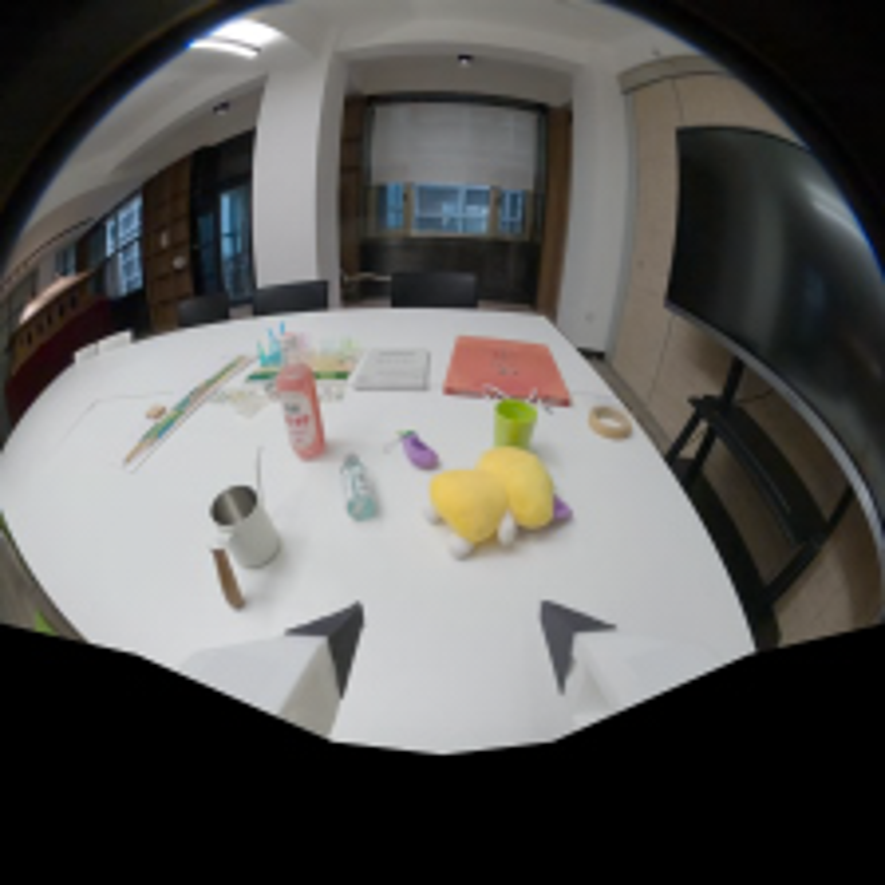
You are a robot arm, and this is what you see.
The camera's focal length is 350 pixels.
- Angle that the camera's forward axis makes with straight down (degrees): 54
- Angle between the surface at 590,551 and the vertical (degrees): 90
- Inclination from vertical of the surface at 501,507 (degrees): 36
